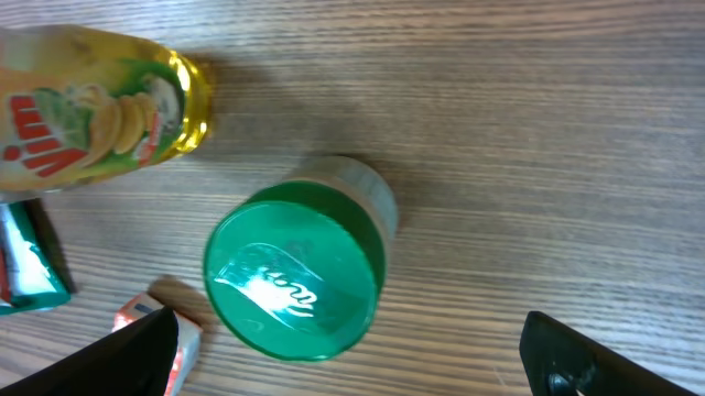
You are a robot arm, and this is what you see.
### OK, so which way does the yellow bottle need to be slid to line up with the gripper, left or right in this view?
right

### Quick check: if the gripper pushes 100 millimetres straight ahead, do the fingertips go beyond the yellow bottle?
yes

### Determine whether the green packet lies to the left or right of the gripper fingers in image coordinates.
left

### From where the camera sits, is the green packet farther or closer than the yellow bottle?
farther

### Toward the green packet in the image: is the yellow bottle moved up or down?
down

